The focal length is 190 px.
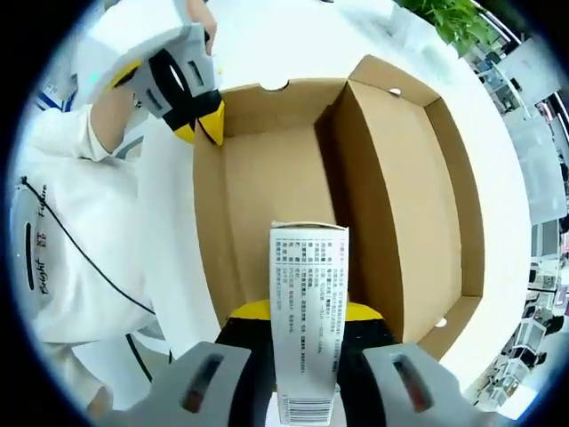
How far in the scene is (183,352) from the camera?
0.184 meters

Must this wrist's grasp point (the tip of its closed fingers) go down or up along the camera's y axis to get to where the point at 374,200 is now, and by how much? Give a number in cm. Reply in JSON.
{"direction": "up", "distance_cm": 6.9}

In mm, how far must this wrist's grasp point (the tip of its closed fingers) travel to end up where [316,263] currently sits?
71

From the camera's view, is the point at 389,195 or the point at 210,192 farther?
the point at 210,192

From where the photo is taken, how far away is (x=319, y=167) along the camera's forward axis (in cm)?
22.4

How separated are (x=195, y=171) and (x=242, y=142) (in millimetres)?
106

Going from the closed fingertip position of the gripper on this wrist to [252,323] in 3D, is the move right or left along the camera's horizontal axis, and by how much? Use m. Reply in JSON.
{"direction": "left", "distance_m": 0.033}

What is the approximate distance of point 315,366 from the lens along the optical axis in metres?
0.062

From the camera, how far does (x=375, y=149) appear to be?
13.7 cm

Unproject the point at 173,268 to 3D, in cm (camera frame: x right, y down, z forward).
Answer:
(-16.6, 6.9, 20.0)

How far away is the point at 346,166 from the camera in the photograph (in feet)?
0.648

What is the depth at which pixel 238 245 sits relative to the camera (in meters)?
0.206

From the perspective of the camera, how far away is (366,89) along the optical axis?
149 mm

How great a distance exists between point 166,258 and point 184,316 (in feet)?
0.272

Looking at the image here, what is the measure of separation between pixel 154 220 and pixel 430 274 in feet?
1.113

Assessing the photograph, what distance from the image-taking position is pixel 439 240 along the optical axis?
151 millimetres

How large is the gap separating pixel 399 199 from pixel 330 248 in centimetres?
10.1

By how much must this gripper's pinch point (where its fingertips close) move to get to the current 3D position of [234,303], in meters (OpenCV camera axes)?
(-0.075, 0.031, 0.034)

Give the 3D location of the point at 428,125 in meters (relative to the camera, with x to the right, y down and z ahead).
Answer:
(0.169, -0.119, 0.181)

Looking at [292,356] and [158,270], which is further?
[158,270]

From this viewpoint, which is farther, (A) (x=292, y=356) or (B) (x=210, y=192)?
(B) (x=210, y=192)

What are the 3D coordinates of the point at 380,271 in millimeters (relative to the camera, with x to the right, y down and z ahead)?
(77, 52, 158)

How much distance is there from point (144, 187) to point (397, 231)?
1.065 ft

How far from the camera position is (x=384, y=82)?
0.149 meters

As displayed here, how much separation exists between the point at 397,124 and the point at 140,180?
35.1 centimetres

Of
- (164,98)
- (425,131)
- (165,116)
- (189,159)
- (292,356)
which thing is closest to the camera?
(292,356)

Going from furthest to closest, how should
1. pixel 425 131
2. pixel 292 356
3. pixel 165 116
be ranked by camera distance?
pixel 425 131 → pixel 165 116 → pixel 292 356
